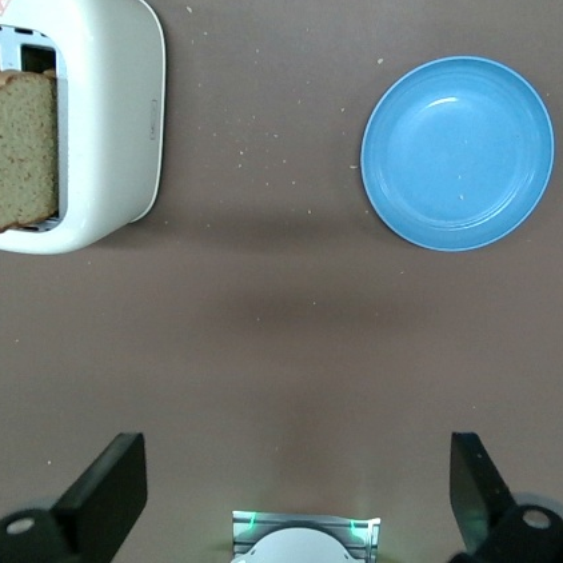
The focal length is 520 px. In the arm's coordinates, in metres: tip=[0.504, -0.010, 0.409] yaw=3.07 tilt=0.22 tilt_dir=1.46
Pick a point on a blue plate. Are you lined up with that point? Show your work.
Blue plate: at (456, 152)
Going straight down, the gripper lands at: (326, 189)
Error right in the image ≈ 0.140 m
Error up in the image ≈ 0.037 m
Image right, in the arm's axes = (cos(yaw), sin(yaw)) = (cos(3.07), sin(3.07)) = (-0.997, 0.072)
Image up, in the arm's axes = (-sin(yaw), cos(yaw)) = (-0.072, -0.997)
Move = error right × image right + error up × image up = 0.140 × (-0.997, 0.072) + 0.037 × (-0.072, -0.997) = (-0.142, -0.027) m
Target = tip + move = (0.504, -0.010) + (-0.142, -0.027) = (0.362, -0.037) m
Length of the move = √((-0.142)² + (-0.027)²) = 0.145 m
Lined up (within 0.02 m)? 0.145 ≥ 0.02, so no
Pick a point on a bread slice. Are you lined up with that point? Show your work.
Bread slice: at (0, 126)
Going straight down, the gripper lands at: (326, 189)
Error right in the image ≈ -0.212 m
Error up in the image ≈ 0.086 m
Image right, in the arm's axes = (cos(yaw), sin(yaw)) = (cos(3.07), sin(3.07)) = (-0.997, 0.072)
Image up, in the arm's axes = (-sin(yaw), cos(yaw)) = (-0.072, -0.997)
Move = error right × image right + error up × image up = -0.212 × (-0.997, 0.072) + 0.086 × (-0.072, -0.997) = (0.205, -0.101) m
Target = tip + move = (0.504, -0.010) + (0.205, -0.101) = (0.709, -0.111) m
Length of the move = √(0.205² + (-0.101)²) = 0.229 m
Lined up (within 0.02 m)? 0.229 ≥ 0.02, so no
